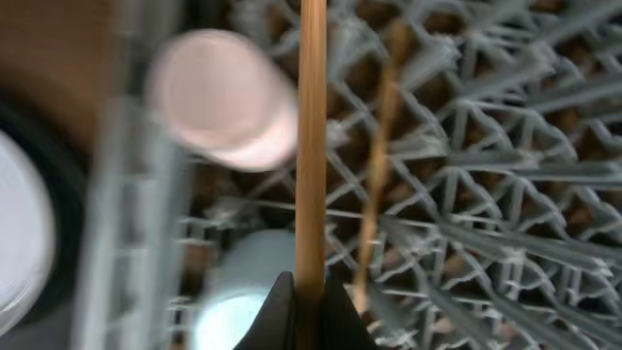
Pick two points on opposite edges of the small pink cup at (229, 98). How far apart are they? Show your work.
Actual size ≈ 5.8 cm
Endpoints: (185, 144), (268, 60)
Size in pixels = √((268 - 185)² + (144 - 60)²) = 118 px
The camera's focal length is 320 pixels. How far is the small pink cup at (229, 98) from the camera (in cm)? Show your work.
Depth = focal length × actual size / size in pixels = 320 × 5.8 / 118 = 15.7 cm
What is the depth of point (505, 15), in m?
0.23
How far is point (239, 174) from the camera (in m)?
0.24
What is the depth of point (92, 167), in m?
0.25
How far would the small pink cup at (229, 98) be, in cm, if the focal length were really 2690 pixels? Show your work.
Depth = focal length × actual size / size in pixels = 2690 × 5.8 / 118 = 132.2 cm
